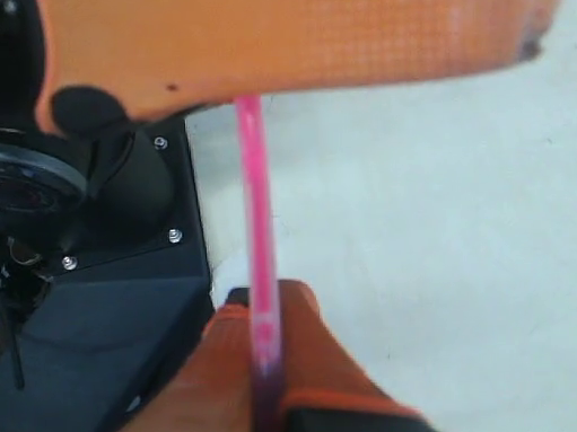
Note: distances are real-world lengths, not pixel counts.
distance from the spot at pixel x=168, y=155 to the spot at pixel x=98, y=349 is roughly 142 mm
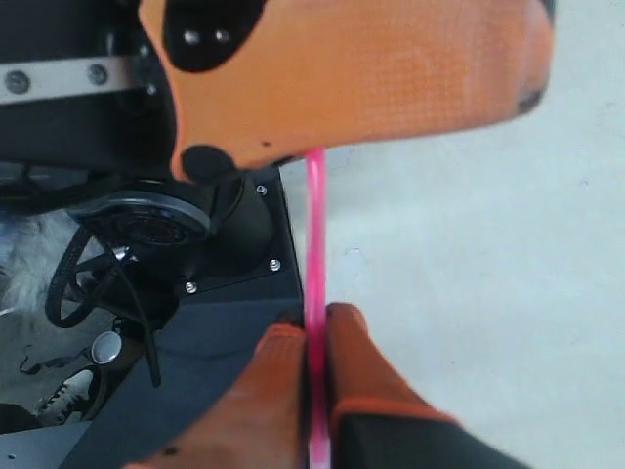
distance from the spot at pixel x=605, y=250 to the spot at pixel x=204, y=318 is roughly 323 mm
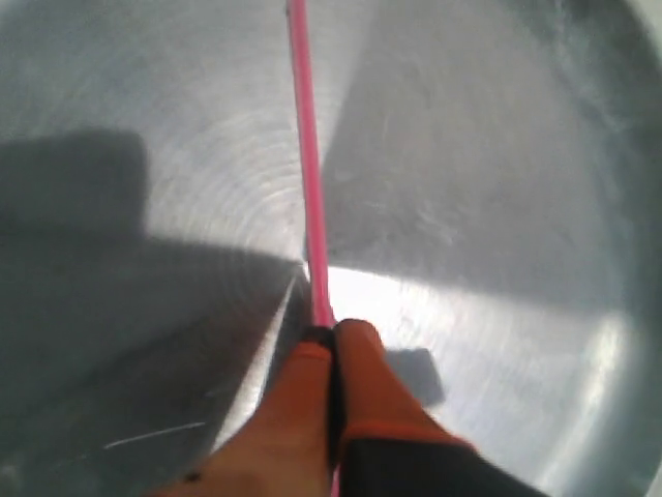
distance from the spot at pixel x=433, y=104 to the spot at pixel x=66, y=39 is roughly 110 mm
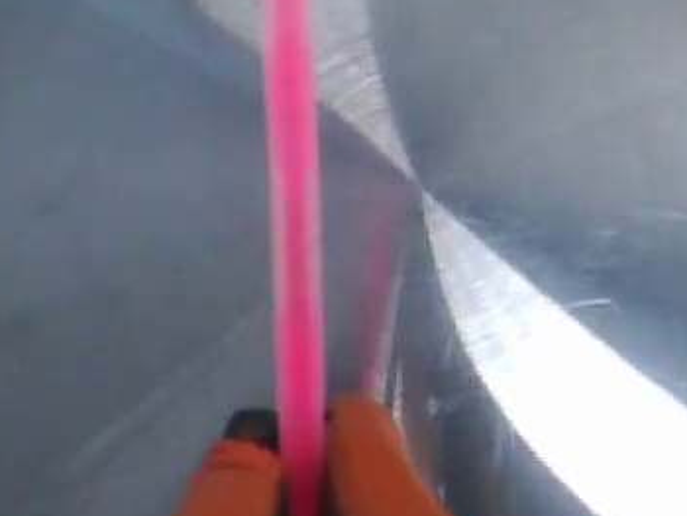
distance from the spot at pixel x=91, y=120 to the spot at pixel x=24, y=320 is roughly 39 mm
